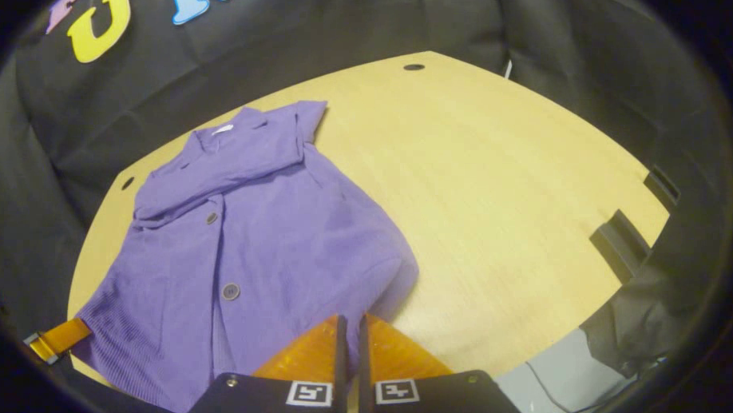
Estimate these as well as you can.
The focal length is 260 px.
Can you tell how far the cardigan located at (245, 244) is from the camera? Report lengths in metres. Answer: The estimated depth of the cardigan located at (245, 244) from the camera is 0.256 m.
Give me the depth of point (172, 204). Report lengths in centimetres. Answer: The z-distance from the camera to point (172, 204) is 29.9 cm.
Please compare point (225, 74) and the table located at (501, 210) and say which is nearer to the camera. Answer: When point (225, 74) and the table located at (501, 210) are compared by distance to the camera, the closer is the table located at (501, 210).
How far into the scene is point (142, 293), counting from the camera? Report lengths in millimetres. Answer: Relative to the camera, point (142, 293) sits at a depth of 214 mm.
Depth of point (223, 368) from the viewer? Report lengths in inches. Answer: Point (223, 368) is at a depth of 6.2 in.
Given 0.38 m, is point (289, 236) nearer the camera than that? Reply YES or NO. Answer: YES.
